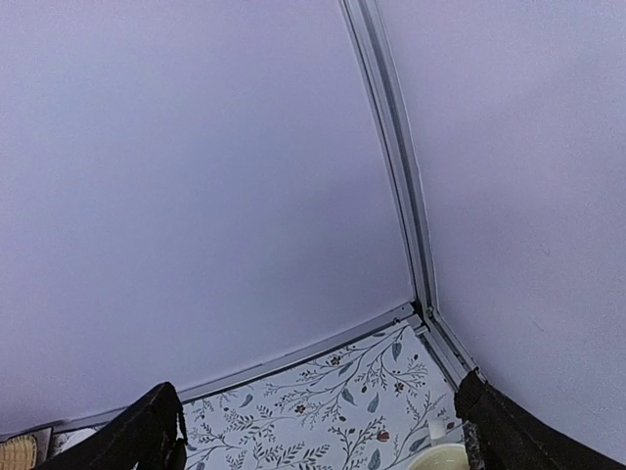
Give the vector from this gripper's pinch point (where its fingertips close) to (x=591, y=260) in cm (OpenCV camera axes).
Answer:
(18.0, -3.4, 7.3)

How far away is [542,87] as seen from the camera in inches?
6.16

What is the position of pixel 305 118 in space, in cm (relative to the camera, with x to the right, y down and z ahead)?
(-1.0, -13.0, 36.6)

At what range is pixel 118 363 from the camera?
0.467 metres

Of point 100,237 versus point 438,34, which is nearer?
point 438,34

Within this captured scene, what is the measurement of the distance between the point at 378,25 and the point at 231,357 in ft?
1.698

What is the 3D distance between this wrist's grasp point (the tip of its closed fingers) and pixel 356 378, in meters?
0.391

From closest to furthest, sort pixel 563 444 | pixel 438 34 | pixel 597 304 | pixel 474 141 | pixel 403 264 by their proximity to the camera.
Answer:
1. pixel 563 444
2. pixel 597 304
3. pixel 438 34
4. pixel 474 141
5. pixel 403 264

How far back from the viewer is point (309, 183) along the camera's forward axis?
40.5cm

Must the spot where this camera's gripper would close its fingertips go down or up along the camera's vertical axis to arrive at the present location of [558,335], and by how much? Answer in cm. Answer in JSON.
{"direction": "down", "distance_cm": 3.5}

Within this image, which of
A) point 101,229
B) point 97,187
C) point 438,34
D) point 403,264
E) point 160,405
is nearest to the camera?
point 160,405

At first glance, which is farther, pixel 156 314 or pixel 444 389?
pixel 156 314

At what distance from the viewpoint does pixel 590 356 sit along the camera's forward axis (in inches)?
7.24

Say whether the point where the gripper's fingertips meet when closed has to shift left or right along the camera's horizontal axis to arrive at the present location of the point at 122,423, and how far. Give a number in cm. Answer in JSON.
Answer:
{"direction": "left", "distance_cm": 5.0}

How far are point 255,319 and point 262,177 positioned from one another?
220mm

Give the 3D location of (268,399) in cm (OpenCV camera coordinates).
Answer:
(-7.0, 25.1, 45.9)

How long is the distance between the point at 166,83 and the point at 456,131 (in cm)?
29.7

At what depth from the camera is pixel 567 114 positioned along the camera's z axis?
0.146 metres

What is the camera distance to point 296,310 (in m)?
0.495

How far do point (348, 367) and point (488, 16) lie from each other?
458 millimetres

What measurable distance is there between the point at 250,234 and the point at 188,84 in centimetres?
19.8

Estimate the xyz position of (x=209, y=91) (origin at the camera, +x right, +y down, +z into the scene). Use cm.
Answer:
(-11.3, -15.2, 32.5)

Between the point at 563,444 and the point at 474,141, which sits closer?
the point at 563,444

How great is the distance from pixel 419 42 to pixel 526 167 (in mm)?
153

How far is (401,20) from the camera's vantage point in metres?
0.272

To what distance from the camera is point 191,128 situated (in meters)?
0.339

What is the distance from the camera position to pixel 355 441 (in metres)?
0.367
